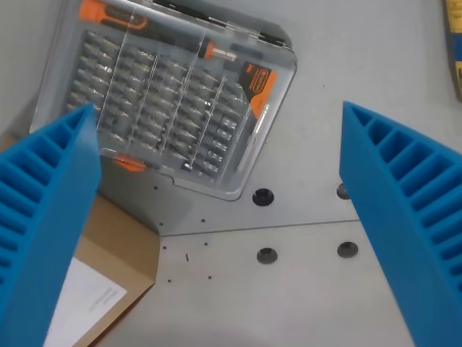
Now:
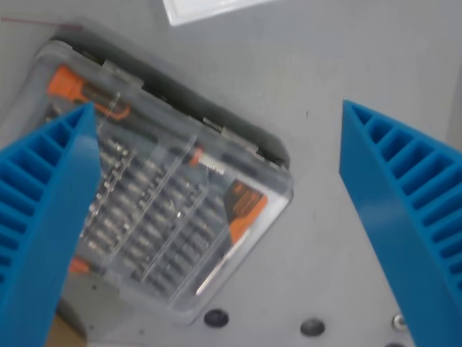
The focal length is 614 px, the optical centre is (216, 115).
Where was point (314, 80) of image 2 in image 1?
out of view
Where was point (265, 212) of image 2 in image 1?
[277, 85]
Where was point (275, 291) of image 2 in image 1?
[306, 162]
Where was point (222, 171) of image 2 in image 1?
[234, 58]
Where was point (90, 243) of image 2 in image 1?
[141, 143]
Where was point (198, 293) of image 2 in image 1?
[238, 170]
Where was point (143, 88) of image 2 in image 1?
[153, 1]
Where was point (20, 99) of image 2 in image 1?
[61, 32]
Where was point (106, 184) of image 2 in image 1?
[142, 89]
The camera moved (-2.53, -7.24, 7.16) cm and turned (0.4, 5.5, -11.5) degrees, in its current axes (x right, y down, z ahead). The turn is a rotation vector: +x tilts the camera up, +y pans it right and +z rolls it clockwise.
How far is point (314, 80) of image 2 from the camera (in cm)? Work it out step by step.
Match in image 1: out of view, so can't triangulate
Estimated depth ≈ 36.8 cm
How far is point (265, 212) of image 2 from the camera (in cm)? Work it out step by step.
Match in image 1: (277, 85)
Lens distortion: small
Corrected for the turn = (277, 85) rotated by (-0.4, -5.5, 11.5) degrees = (223, 96)
Disparity in y = 96 - 212 = -116 px
Pixels from centre = 96 - 115 = -19 px
Depth = (focal length · move down - pixels from centre · move ahead) / disparity = (614 · (-7.24) - (-19) · 7.16) / (-116) = (-4445.36 - (-136.04)) / (-116) = -4309.32 / (-116) = 37.1 cm
